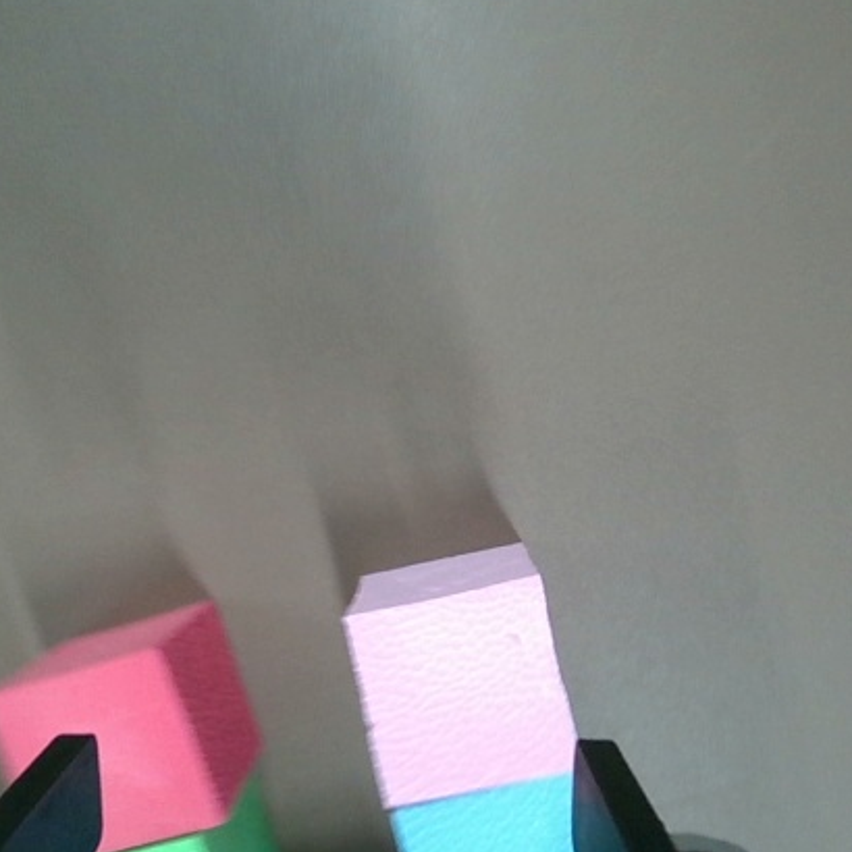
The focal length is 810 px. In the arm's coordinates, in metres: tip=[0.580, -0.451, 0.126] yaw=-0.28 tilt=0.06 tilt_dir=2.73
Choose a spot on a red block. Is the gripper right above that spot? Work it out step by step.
Red block: pixel (121, 711)
Going straight down, the gripper lands at: (365, 674)
Error right in the picture: about -0.077 m
Error up in the picture: about -0.015 m
Picture right, in the arm's axes = (cos(yaw), sin(yaw)) = (cos(-0.28), sin(-0.28)) = (0.961, -0.276)
Picture up, in the arm's axes = (-sin(yaw), cos(yaw)) = (0.276, 0.961)
Move = error right * picture right + error up * picture up = -0.077 * (0.961, -0.276) + (-0.015) * (0.276, 0.961) = (-0.078, 0.007) m
New position = tip + move = (0.580, -0.451) + (-0.078, 0.007) = (0.502, -0.444) m
Length of the move = sqrt((-0.078)^2 + 0.007^2) = 0.078 m
Lined up (within 0.02 m)? 0.078 >= 0.02, so no
